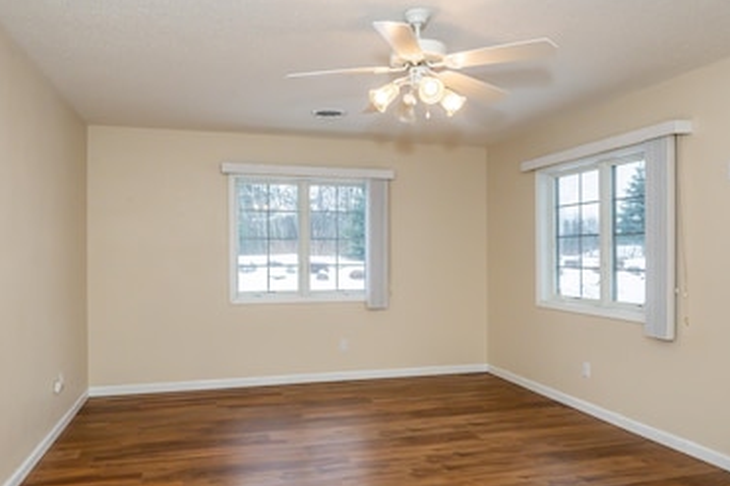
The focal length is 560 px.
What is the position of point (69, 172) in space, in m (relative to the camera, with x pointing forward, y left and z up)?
(4.23, 2.26, 0.54)

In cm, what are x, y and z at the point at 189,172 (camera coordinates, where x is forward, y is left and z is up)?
(508, 160, 64)

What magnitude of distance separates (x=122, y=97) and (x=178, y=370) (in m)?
2.44

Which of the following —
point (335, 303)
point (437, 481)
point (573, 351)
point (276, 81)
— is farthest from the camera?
point (335, 303)

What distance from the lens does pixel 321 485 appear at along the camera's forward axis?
301 centimetres

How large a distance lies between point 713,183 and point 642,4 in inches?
53.4

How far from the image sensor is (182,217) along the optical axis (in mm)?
5065

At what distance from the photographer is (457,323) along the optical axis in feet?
19.1

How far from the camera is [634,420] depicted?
3.95m

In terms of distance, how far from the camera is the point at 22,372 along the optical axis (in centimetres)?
306

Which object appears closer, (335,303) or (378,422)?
(378,422)

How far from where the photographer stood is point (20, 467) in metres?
3.02

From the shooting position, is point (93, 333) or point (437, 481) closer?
point (437, 481)

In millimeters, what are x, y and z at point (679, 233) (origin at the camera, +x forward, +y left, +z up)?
(3586, -2004, 60)

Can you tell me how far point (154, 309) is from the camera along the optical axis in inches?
196

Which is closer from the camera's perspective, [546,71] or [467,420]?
[546,71]

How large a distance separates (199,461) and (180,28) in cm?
246

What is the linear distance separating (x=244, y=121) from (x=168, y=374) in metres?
2.37

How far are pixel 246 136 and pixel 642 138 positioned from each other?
3302 mm

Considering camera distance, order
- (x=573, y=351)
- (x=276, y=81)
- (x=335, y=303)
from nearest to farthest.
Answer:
(x=276, y=81)
(x=573, y=351)
(x=335, y=303)

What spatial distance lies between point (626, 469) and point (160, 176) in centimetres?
425

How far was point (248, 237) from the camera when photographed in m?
5.31

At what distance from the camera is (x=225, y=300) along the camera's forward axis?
516 centimetres
